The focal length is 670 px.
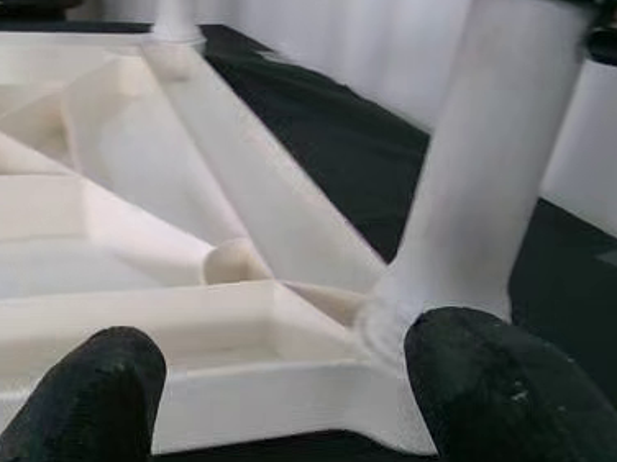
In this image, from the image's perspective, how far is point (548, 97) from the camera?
0.712ft

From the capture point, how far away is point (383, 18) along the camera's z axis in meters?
0.748

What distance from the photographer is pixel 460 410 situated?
3.15 inches

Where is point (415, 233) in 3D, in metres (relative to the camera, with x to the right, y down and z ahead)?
(0.038, 0.001, 0.247)

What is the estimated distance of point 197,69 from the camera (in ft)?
2.002

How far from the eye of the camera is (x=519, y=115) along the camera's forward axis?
22.0 centimetres

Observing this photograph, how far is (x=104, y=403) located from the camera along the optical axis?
0.075 m

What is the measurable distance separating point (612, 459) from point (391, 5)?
2.371ft

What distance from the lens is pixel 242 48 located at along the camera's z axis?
0.893 metres

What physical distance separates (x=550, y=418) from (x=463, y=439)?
0.013m

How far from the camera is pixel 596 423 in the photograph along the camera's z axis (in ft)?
0.222

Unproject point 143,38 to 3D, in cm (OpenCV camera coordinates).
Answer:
(-15.3, -17.8, 61.4)

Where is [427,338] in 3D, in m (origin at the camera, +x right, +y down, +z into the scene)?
(0.017, 0.015, 0.096)

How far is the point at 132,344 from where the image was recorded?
9.1cm

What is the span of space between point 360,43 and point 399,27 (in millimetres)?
66
